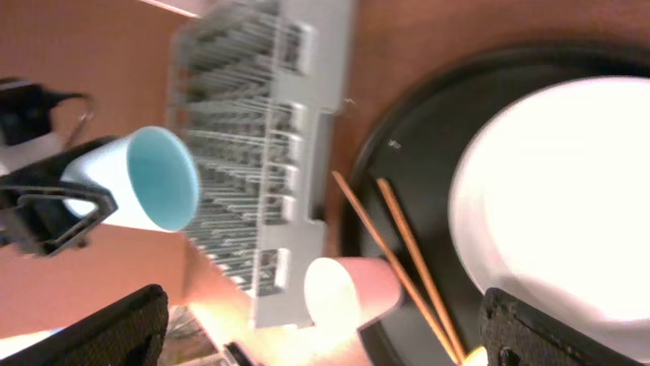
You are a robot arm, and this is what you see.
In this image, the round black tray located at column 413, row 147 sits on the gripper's right.
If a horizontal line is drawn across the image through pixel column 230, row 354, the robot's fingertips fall above it.
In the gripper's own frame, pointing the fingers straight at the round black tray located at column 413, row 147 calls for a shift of 9.7 cm right and 4.3 cm down.
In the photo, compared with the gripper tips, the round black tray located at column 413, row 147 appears higher.
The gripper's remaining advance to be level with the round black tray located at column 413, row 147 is 26.8 cm.
